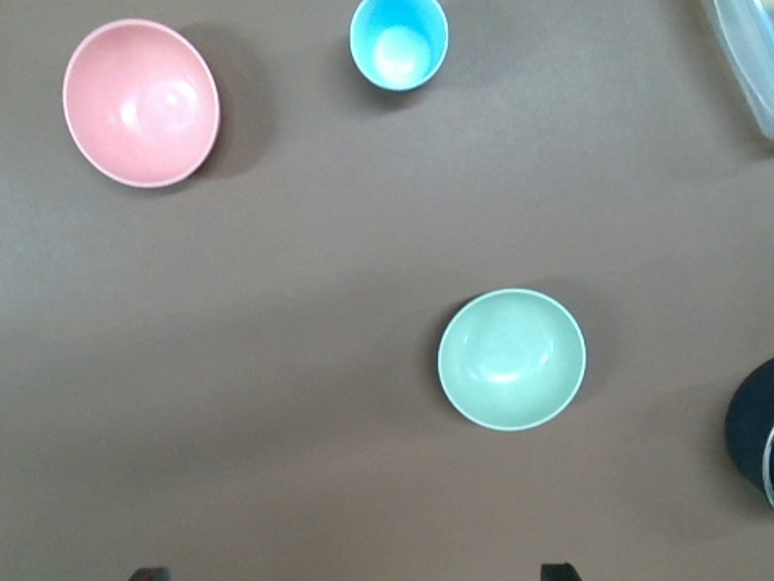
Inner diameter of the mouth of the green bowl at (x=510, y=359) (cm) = 12.2
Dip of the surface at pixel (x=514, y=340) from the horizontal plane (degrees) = 3
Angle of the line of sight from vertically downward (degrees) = 10
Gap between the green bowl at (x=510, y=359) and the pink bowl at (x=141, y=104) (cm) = 27.2
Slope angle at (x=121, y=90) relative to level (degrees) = 25
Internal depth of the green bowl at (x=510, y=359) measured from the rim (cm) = 4.4
